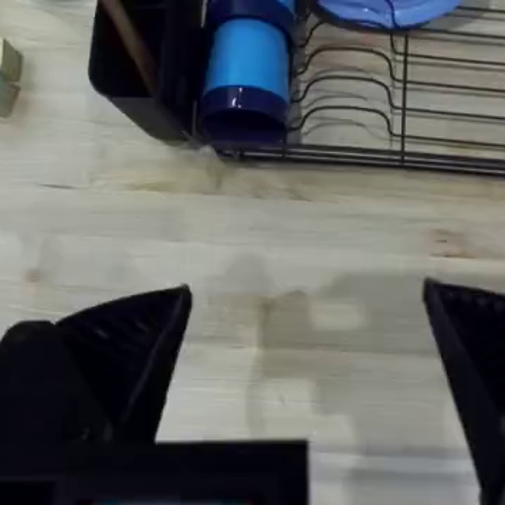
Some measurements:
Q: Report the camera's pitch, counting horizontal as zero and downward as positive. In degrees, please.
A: 81
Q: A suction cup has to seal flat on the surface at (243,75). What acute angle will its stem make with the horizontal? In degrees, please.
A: 80
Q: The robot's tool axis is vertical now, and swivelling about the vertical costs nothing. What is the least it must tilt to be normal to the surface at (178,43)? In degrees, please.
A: 84
